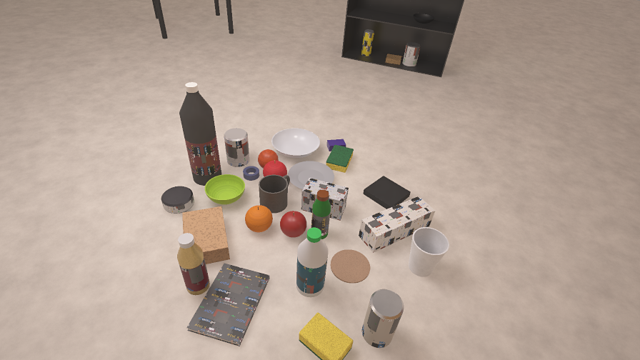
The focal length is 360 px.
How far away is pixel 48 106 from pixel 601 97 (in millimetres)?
2509

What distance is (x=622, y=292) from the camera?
2.925 ft

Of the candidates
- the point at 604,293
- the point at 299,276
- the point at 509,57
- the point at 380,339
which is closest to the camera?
the point at 380,339

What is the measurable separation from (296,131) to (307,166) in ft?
0.62

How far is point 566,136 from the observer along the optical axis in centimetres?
147.2

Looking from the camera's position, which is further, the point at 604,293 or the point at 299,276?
the point at 604,293

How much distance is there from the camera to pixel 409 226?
3.143 feet

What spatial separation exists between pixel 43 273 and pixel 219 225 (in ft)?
1.34

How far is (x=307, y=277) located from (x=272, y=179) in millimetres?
361

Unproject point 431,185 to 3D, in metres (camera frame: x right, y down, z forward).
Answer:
(0.367, 0.018, 1.168)

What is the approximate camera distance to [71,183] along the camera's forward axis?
106.5 centimetres

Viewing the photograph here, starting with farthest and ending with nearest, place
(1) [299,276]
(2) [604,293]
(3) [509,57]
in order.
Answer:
1. (3) [509,57]
2. (2) [604,293]
3. (1) [299,276]

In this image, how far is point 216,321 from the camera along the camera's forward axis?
29.71 inches

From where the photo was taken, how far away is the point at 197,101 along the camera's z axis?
37.12 inches

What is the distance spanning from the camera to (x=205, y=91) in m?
1.57

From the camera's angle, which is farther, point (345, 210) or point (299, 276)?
point (345, 210)

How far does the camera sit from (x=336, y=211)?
1001 mm

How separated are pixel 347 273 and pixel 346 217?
0.20 m

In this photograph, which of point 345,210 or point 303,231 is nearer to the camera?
point 303,231

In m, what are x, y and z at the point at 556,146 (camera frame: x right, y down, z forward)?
(0.929, -0.131, 1.402)

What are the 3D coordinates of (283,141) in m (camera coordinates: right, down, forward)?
(-0.133, -0.138, 1.287)

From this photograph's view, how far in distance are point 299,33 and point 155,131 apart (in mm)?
1294

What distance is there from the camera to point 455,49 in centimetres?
220.1
